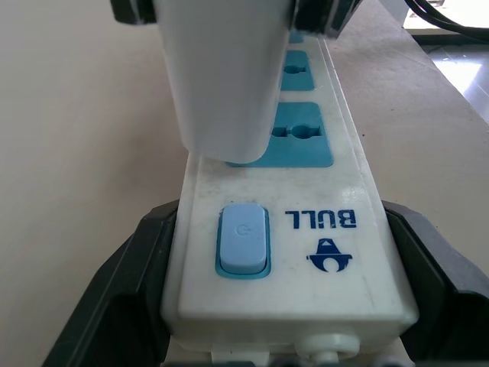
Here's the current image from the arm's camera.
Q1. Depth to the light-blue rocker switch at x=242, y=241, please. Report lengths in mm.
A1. 71

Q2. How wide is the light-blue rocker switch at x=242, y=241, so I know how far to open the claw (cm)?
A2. 1.3

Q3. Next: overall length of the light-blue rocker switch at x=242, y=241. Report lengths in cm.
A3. 1.9

